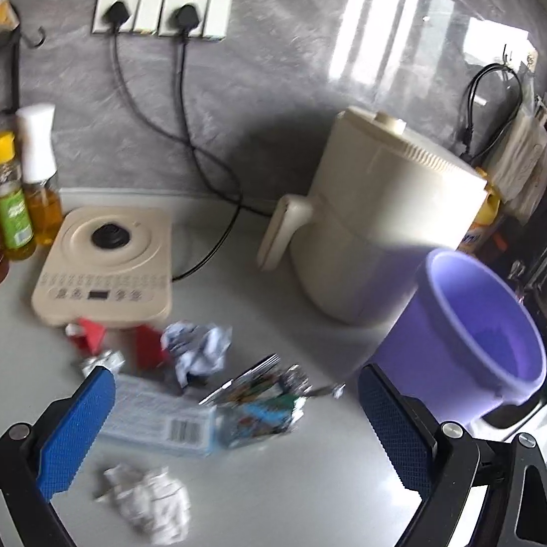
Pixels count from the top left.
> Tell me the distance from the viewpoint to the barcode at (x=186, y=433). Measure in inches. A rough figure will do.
about 10 in
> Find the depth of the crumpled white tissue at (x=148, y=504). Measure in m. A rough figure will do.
about 0.19 m
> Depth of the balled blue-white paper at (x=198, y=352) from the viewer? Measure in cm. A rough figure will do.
about 27 cm
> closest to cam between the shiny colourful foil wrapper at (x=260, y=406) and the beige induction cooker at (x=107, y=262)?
the shiny colourful foil wrapper
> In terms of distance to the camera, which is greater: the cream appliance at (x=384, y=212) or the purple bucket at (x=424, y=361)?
the cream appliance
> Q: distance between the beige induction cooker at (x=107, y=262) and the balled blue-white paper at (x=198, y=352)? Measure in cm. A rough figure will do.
about 18 cm
